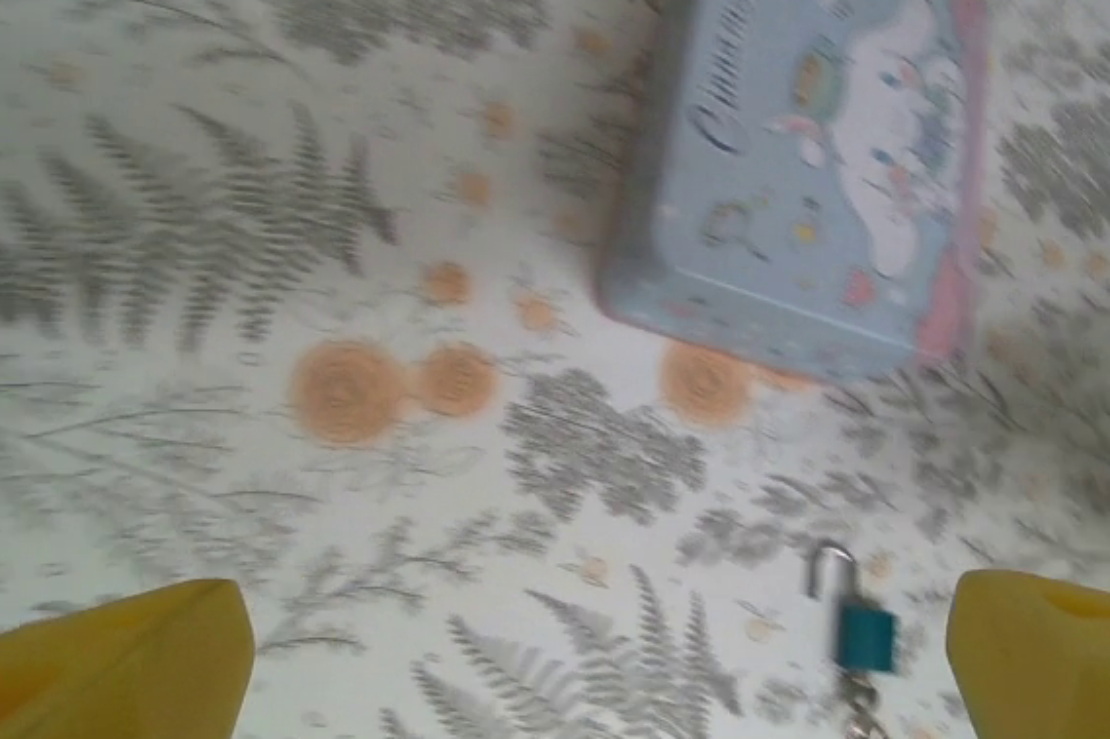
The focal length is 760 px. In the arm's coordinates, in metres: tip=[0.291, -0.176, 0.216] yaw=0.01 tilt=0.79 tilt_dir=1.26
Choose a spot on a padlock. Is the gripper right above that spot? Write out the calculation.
Padlock: pixel (865, 632)
Where the gripper would land: (435, 572)
Offset right in the picture ≈ 0.173 m
Offset up in the picture ≈ -0.027 m
Picture right, in the arm's axes = (cos(yaw), sin(yaw)) = (cos(0.01), sin(0.01)) = (1.000, 0.010)
Picture up, in the arm's axes = (-sin(yaw), cos(yaw)) = (-0.010, 1.000)
Move = offset right × picture right + offset up × picture up = 0.173 × (1.000, 0.010) + (-0.027) × (-0.010, 1.000) = (0.173, -0.025) m
Goal = tip + move = (0.291, -0.176) + (0.173, -0.025) = (0.464, -0.201) m
Length of the move = √(0.173² + (-0.025)²) = 0.175 m
Lined up (within 0.02 m)? 0.175 ≥ 0.02, so no
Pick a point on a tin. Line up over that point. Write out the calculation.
Tin: pixel (818, 135)
Where the gripper would land: (435, 572)
Offset right in the picture ≈ 0.124 m
Offset up in the picture ≈ 0.153 m
Picture right, in the arm's axes = (cos(yaw), sin(yaw)) = (cos(0.01), sin(0.01)) = (1.000, 0.010)
Picture up, in the arm's axes = (-sin(yaw), cos(yaw)) = (-0.010, 1.000)
Move = offset right × picture right + offset up × picture up = 0.124 × (1.000, 0.010) + 0.153 × (-0.010, 1.000) = (0.122, 0.154) m
Goal = tip + move = (0.291, -0.176) + (0.122, 0.154) = (0.413, -0.022) m
Length of the move = √(0.122² + 0.154²) = 0.196 m
Lined up to begin with (within 0.02 m)? 0.196 ≥ 0.02, so no
